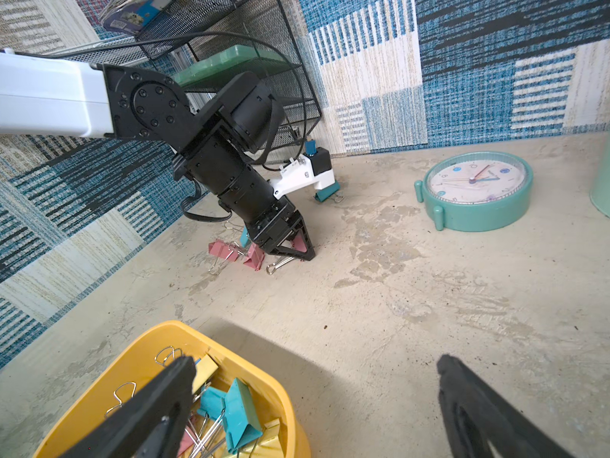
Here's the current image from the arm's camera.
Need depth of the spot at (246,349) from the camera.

32.3cm

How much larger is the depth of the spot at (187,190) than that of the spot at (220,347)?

56.8cm

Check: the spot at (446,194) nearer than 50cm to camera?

Yes

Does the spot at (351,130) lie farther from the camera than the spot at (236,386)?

Yes

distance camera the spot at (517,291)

24.6cm

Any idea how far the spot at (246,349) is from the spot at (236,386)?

7.8cm

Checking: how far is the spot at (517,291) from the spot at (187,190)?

83.1cm

